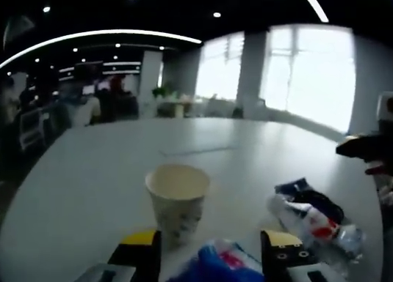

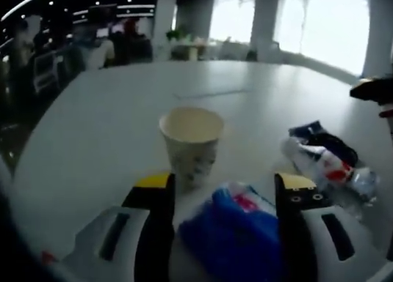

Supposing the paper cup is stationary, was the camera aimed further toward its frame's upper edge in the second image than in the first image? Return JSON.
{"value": "no"}

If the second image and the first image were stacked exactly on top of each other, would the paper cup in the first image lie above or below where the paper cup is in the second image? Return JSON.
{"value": "below"}

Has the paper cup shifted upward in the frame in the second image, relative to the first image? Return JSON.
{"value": "yes"}

